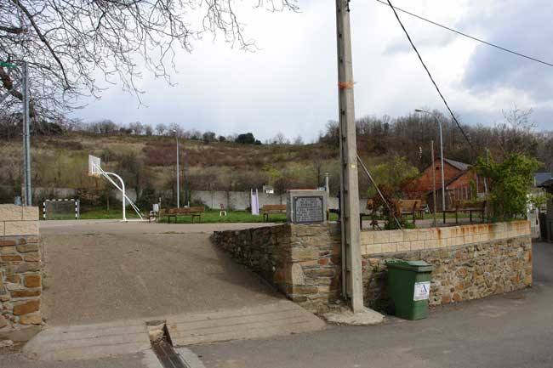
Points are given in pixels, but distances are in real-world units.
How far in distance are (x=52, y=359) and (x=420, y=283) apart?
6.07m

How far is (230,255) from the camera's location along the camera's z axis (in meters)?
10.6

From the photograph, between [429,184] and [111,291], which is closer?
[111,291]

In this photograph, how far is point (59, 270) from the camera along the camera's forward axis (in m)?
8.62

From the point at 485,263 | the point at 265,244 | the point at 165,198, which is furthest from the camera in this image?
the point at 165,198

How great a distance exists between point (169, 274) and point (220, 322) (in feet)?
6.95

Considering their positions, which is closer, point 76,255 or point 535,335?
point 535,335

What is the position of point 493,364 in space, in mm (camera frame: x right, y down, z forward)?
(2657, 2213, 5957)

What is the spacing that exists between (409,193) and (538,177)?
28.5 metres

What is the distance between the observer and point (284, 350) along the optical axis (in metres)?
6.47

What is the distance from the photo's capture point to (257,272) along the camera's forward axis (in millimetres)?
9727

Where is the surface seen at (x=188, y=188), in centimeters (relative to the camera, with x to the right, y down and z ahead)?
(-879, 42, 4847)

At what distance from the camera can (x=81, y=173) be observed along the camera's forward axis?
1820 inches

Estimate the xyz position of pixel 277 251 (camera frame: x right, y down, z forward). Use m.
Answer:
(0.02, 1.25, 9.00)

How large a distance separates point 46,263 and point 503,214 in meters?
11.7

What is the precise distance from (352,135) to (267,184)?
143ft

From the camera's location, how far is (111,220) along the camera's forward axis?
2720 centimetres

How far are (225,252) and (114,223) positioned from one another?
11.1 meters

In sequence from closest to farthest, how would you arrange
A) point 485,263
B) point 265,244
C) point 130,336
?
point 130,336
point 265,244
point 485,263

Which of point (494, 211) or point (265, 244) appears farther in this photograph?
point (494, 211)

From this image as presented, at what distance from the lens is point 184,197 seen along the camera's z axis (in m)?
44.7

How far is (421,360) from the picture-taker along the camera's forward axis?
611 centimetres

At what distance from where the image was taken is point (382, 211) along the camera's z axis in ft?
34.1
